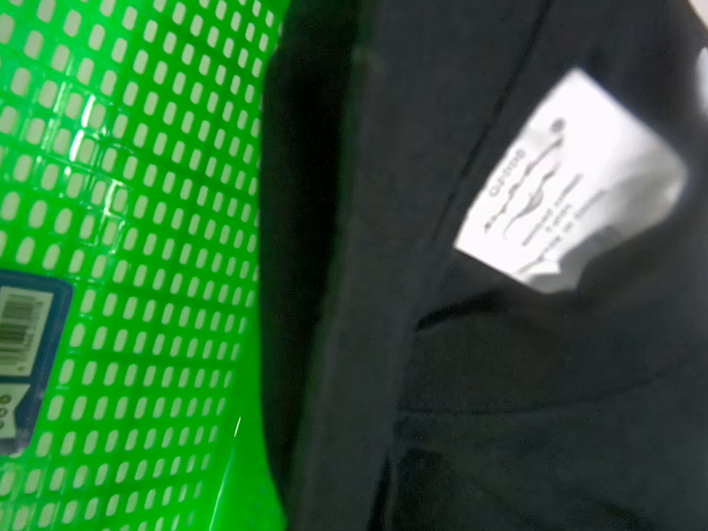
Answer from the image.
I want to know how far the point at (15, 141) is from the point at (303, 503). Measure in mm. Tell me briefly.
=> I'd say 143 millimeters.
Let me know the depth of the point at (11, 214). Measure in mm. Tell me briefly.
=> 116 millimeters from the camera.
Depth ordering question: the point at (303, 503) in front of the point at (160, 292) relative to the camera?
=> yep
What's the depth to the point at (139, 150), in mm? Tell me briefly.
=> The camera is 121 millimeters from the point at (139, 150).
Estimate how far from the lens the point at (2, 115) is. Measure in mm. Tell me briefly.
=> I'd estimate 111 millimeters.
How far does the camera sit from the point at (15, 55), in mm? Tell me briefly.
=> It's roughly 112 millimeters from the lens.
